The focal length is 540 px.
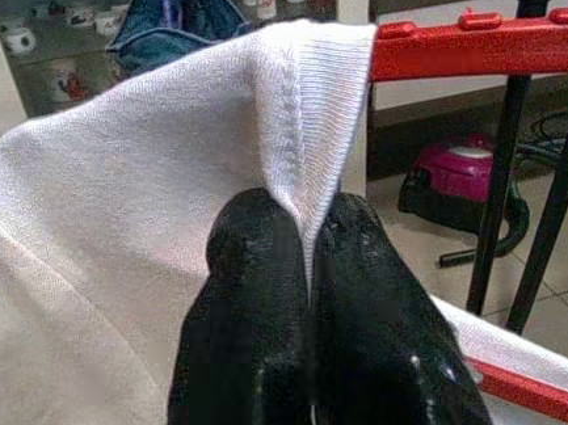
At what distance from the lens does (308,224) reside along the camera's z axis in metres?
0.08

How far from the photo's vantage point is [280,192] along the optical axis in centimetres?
8.1

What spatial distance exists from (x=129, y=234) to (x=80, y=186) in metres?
0.01

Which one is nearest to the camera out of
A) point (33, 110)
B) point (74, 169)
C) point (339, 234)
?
point (339, 234)

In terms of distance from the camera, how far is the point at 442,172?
1.29m

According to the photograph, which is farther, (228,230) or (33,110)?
(33,110)

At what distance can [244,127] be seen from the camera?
9.1 centimetres

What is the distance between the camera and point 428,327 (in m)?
0.06

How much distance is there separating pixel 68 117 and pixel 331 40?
60 millimetres

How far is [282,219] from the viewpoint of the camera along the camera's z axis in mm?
76

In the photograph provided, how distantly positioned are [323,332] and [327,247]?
1.2cm

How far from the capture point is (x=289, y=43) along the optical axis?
8.0 centimetres

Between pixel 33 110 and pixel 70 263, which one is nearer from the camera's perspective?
pixel 70 263

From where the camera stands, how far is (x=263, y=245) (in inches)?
2.83

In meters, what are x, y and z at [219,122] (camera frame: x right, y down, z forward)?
(-0.012, -0.016, 0.093)

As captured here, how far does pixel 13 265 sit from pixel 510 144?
0.65 metres

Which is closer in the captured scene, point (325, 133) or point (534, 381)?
point (325, 133)

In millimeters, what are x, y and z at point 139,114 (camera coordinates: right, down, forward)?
(-28, -19, 100)

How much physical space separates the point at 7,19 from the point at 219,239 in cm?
96.6

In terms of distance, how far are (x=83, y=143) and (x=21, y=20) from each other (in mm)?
915

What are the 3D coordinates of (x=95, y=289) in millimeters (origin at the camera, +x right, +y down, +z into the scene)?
(-47, 19, 132)

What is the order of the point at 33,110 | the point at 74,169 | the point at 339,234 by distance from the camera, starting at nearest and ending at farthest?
1. the point at 339,234
2. the point at 74,169
3. the point at 33,110

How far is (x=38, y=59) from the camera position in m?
0.92
